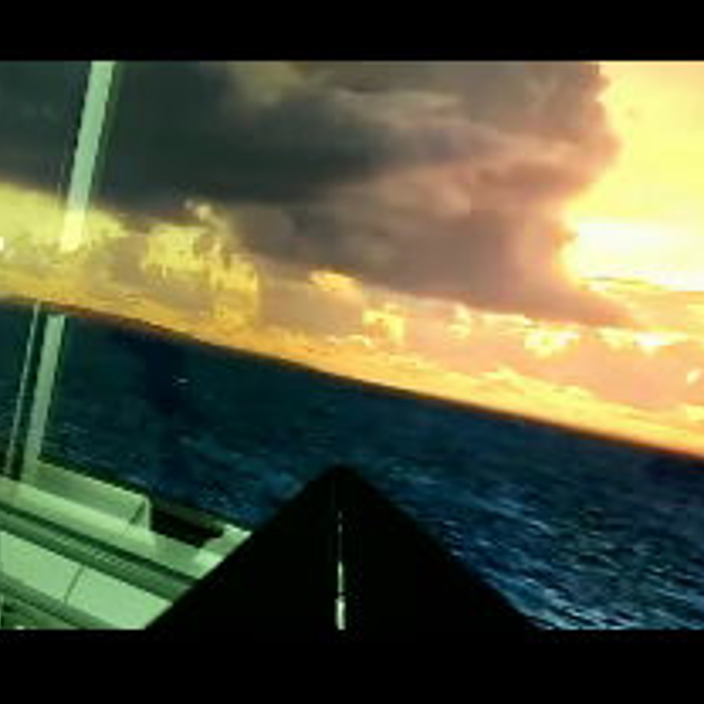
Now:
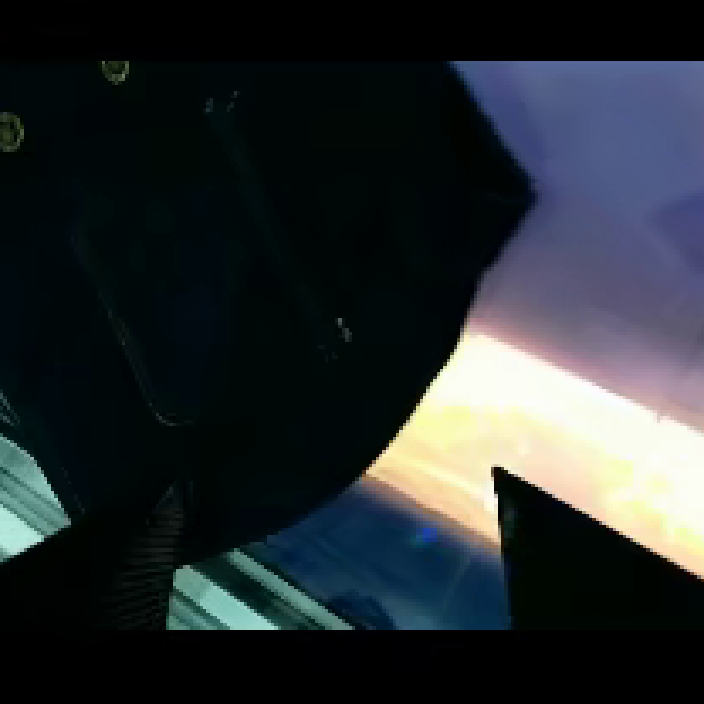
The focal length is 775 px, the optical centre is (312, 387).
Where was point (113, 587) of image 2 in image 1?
on the gripper
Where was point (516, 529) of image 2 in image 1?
on the gripper
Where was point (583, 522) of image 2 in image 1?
on the gripper
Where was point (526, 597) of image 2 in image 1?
on the gripper
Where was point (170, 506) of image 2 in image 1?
on the gripper
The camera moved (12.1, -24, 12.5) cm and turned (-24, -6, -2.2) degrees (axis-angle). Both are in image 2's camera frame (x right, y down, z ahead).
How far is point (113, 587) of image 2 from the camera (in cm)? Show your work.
In image 1: it moves with the camera, so can't triangulate
Depth ~ 12.5 cm
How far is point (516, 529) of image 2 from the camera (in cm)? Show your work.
In image 1: it moves with the camera, so can't triangulate
Depth ~ 15.0 cm
